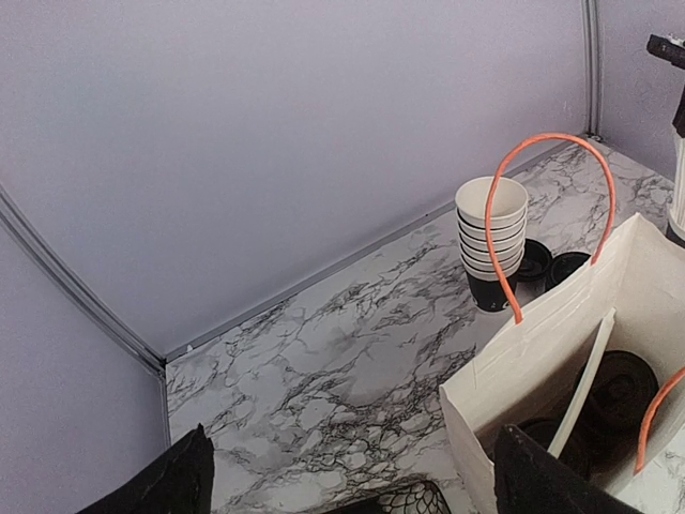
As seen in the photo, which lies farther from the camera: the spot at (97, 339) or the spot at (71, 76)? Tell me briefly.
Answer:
The farther one is the spot at (97, 339).
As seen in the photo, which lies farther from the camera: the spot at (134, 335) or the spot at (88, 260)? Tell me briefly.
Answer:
The farther one is the spot at (134, 335).
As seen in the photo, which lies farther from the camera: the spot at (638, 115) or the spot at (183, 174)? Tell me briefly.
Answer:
The farther one is the spot at (638, 115).
